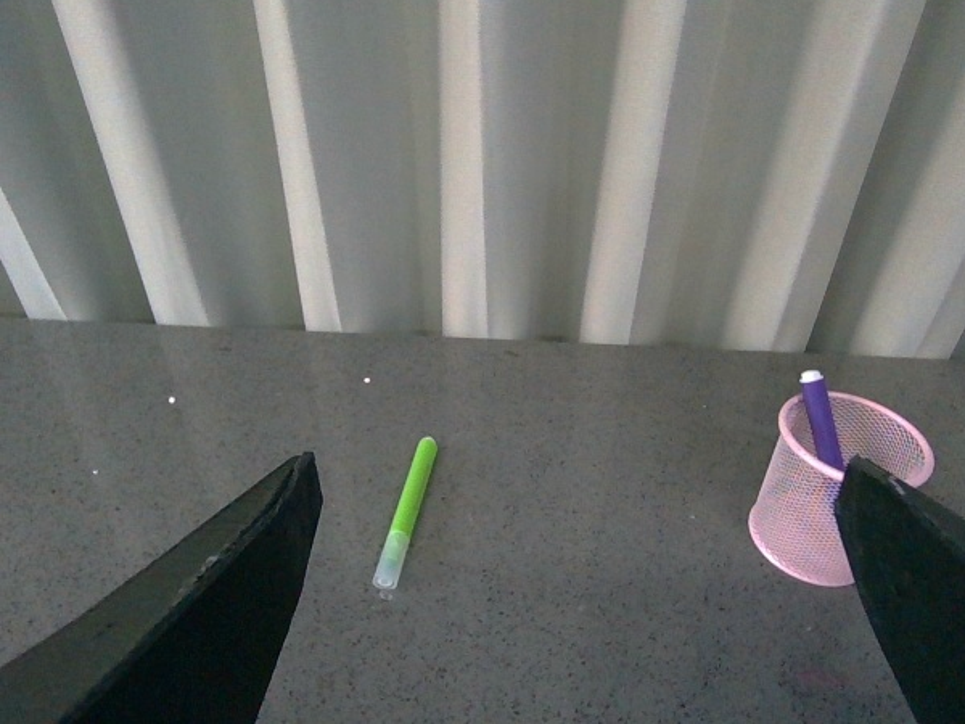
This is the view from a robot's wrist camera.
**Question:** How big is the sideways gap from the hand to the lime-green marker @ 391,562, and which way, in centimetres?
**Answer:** Left: 8.7 centimetres

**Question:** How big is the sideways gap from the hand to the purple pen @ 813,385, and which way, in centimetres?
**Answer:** Right: 18.6 centimetres

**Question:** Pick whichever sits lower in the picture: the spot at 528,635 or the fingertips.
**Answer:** The spot at 528,635

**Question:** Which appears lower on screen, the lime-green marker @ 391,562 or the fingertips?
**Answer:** The lime-green marker @ 391,562

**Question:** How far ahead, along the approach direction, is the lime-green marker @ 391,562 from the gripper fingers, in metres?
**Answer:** ~0.208 metres

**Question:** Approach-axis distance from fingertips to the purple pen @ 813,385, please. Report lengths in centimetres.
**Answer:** ~27.0 centimetres

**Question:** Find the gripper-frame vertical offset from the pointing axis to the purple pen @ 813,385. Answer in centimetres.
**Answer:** Down: 16.0 centimetres

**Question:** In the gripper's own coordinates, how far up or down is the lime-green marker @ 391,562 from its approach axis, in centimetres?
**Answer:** Down: 25.4 centimetres

